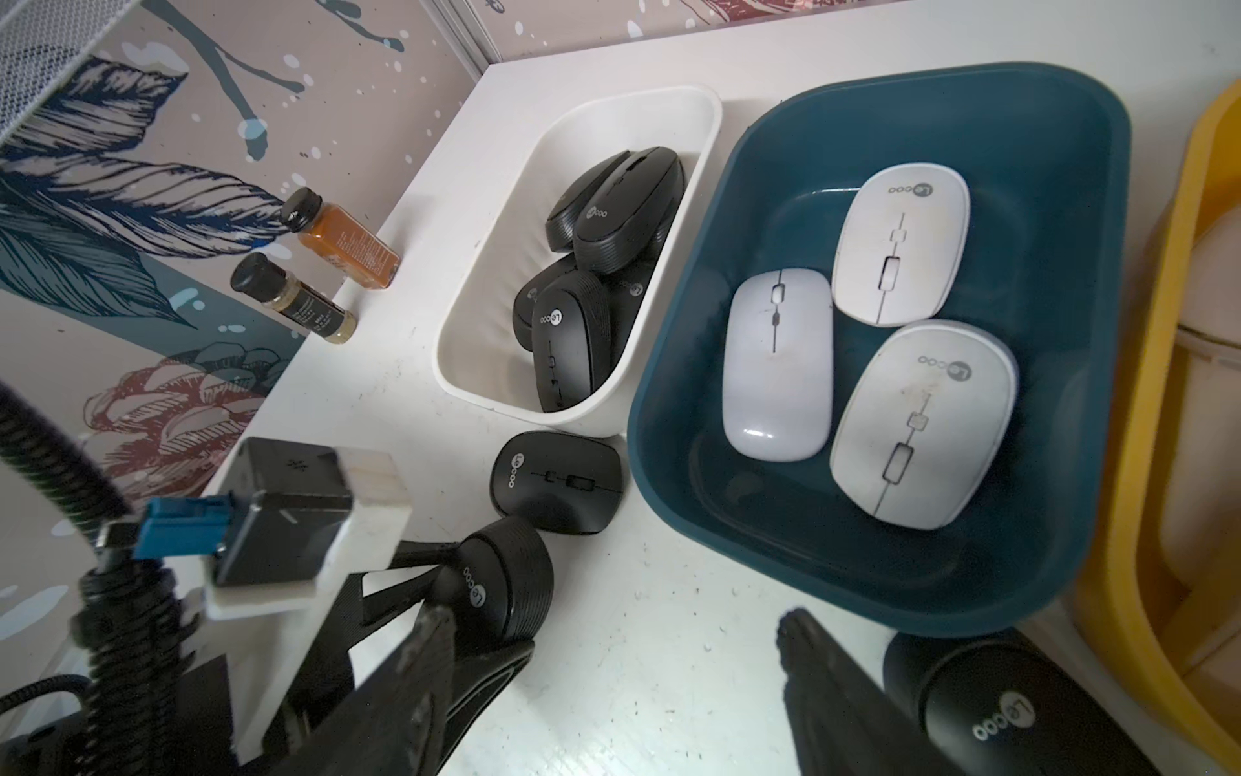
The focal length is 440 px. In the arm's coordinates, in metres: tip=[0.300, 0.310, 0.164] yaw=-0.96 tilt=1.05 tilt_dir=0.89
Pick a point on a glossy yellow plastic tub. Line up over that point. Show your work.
Glossy yellow plastic tub: at (1131, 593)
Going straight down, the gripper lands at: (750, 644)
Offset right in the picture ≈ 0.120 m
Offset up in the picture ≈ 0.010 m
Picture right, in the arm's axes = (cos(yaw), sin(yaw)) = (cos(-0.96), sin(-0.96)) = (0.574, -0.819)
Picture up, in the arm's axes = (-sin(yaw), cos(yaw)) = (0.819, 0.574)
Move = offset right × picture right + offset up × picture up = 0.120 × (0.574, -0.819) + 0.010 × (0.819, 0.574) = (0.077, -0.093) m
Target = tip + move = (0.300, 0.310) + (0.077, -0.093) = (0.377, 0.217) m
Length of the move = √(0.077² + (-0.093)²) = 0.121 m
Lined up before the move (within 0.02 m)? 0.121 ≥ 0.02, so no
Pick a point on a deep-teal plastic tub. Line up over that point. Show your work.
Deep-teal plastic tub: at (1028, 127)
Going straight down, the gripper lands at: (750, 644)
Offset right in the picture ≈ 0.168 m
Offset up in the picture ≈ 0.197 m
Picture right, in the arm's axes = (cos(yaw), sin(yaw)) = (cos(-0.96), sin(-0.96)) = (0.574, -0.819)
Picture up, in the arm's axes = (-sin(yaw), cos(yaw)) = (0.819, 0.574)
Move = offset right × picture right + offset up × picture up = 0.168 × (0.574, -0.819) + 0.197 × (0.819, 0.574) = (0.258, -0.025) m
Target = tip + move = (0.300, 0.310) + (0.258, -0.025) = (0.558, 0.285) m
Length of the move = √(0.258² + (-0.025)²) = 0.259 m
Lined up before the move (within 0.02 m)? 0.259 ≥ 0.02, so no
